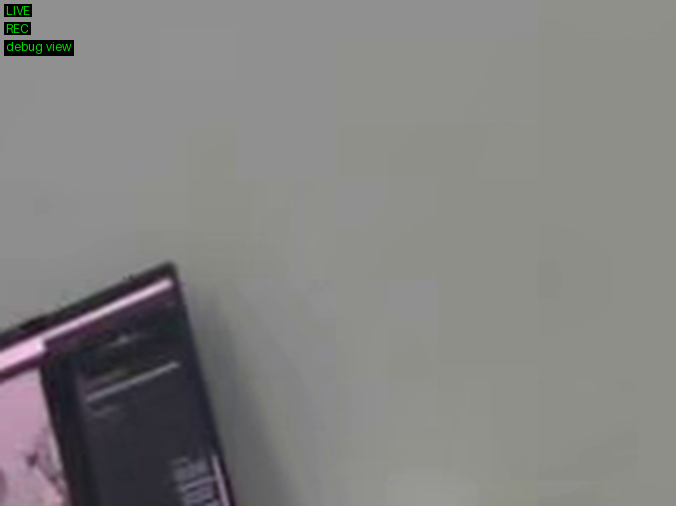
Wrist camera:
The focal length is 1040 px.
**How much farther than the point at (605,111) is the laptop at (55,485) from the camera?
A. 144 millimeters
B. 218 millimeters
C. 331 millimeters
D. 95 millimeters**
B

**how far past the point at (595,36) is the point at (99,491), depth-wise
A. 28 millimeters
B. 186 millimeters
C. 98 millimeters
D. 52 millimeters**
B

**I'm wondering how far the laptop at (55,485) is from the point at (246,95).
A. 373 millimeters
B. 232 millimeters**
A

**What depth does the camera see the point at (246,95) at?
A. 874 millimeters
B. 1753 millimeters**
A

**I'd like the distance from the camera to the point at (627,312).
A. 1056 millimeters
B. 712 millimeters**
B

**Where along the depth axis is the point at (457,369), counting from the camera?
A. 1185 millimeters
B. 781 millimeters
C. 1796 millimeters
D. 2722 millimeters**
B

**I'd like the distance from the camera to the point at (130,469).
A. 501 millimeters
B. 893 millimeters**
B

